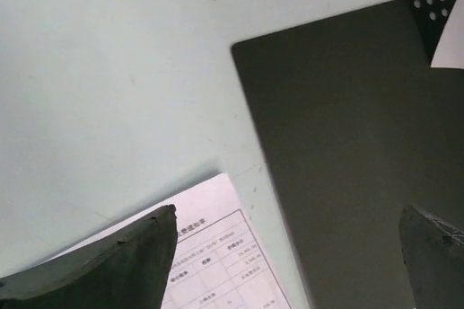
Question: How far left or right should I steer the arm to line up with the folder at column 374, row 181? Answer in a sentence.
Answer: Taken left-right from the claw, the folder at column 374, row 181 is located 0.084 meters to the right.

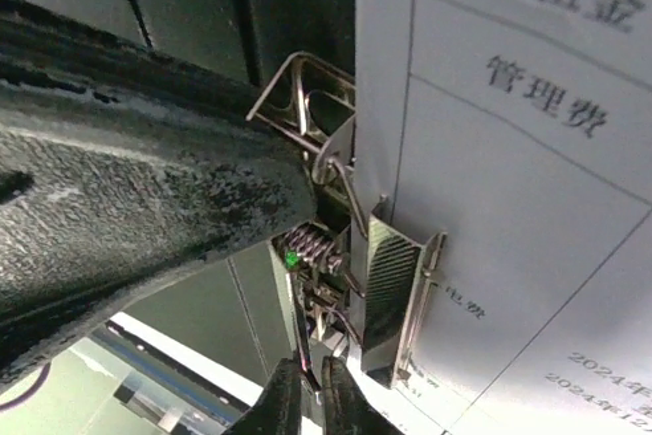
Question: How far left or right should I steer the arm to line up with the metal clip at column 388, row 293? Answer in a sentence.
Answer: Taken left-right from the claw, the metal clip at column 388, row 293 is located 0.013 meters to the right.

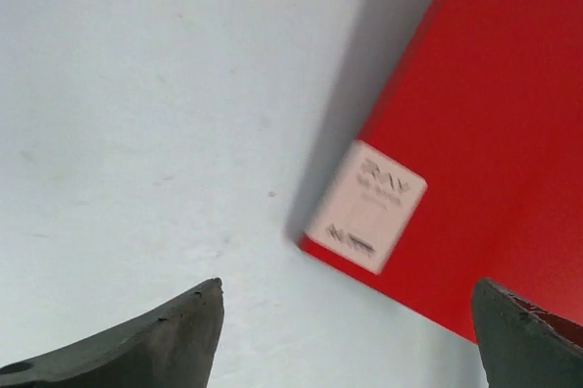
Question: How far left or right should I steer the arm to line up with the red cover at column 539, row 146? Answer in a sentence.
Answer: Taken left-right from the claw, the red cover at column 539, row 146 is located 0.147 meters to the right.

